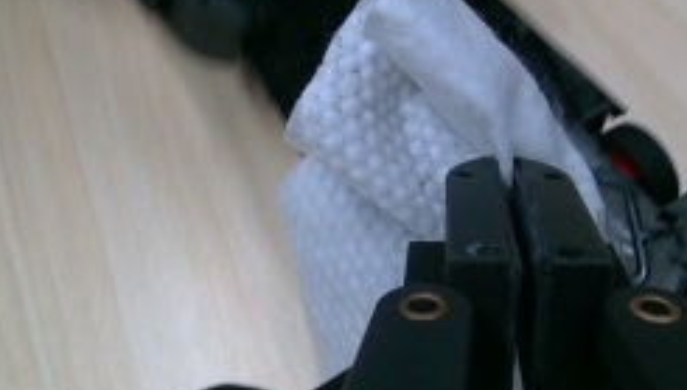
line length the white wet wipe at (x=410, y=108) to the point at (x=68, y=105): 0.146 meters.
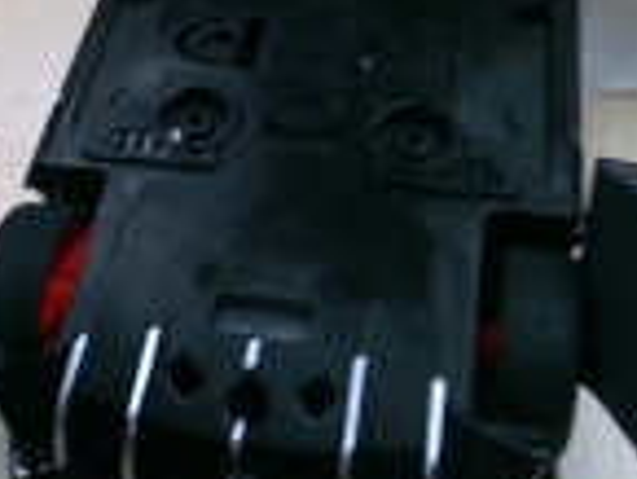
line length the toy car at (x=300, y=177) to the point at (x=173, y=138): 0.014 meters.
